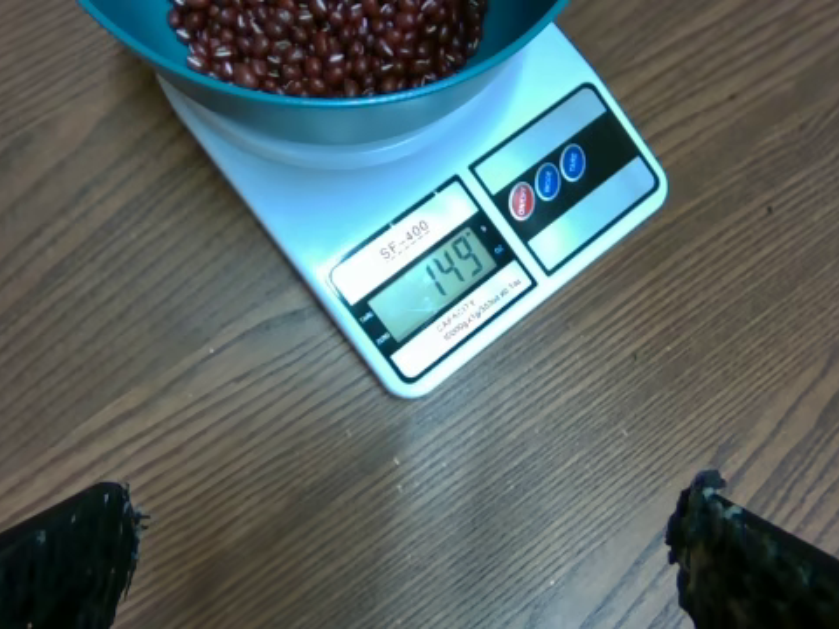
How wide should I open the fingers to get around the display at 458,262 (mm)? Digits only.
21
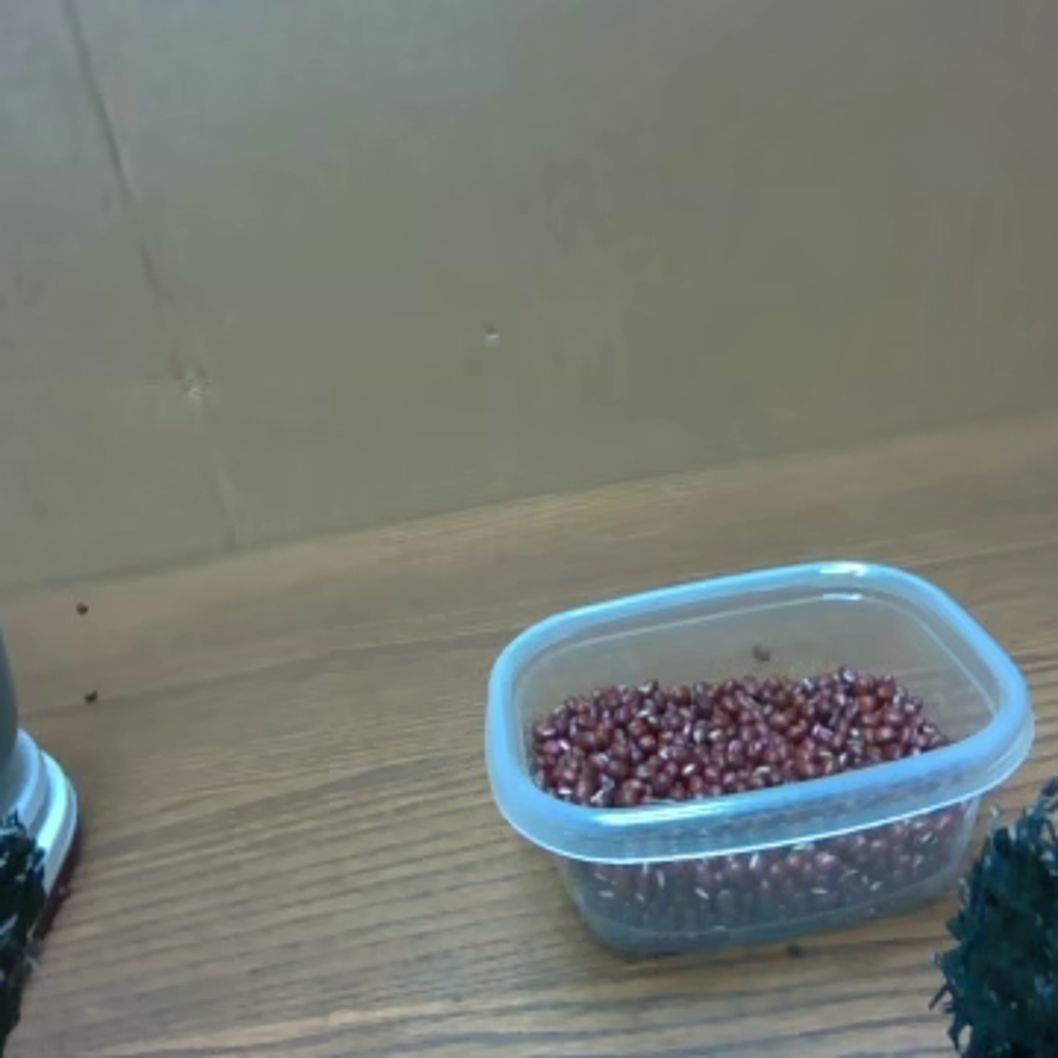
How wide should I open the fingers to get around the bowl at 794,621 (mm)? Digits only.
146
